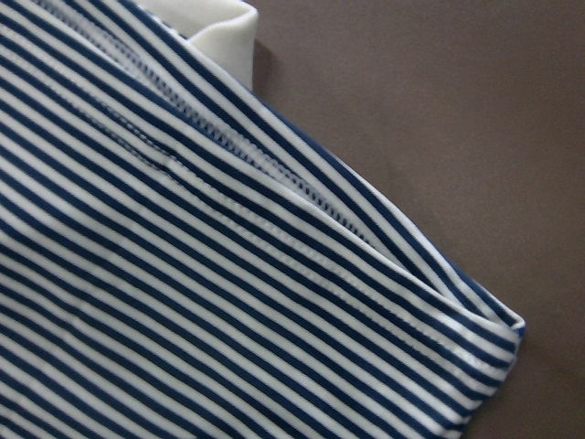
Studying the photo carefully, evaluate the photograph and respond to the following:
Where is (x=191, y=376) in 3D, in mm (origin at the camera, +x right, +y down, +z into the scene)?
(-33, 52, 138)

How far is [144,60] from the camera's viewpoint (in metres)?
0.138

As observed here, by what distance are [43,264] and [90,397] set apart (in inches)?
1.81

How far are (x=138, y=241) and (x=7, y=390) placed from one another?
0.213ft

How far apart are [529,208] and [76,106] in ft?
0.520

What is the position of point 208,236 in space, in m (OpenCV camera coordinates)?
(-0.028, 0.006, 0.140)

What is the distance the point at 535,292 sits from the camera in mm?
146

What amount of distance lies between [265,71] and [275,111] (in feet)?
0.068

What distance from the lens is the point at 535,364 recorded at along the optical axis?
14.5 centimetres

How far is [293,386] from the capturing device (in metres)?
0.138

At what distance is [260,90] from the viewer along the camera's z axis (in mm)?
149

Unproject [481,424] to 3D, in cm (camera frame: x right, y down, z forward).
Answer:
(6.4, 7.1, 14.4)

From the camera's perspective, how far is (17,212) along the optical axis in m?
0.137

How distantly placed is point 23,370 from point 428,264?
0.139 m

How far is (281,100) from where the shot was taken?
148 millimetres

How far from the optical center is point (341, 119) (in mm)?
148

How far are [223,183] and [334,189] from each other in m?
0.036

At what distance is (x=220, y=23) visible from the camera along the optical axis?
13.0cm
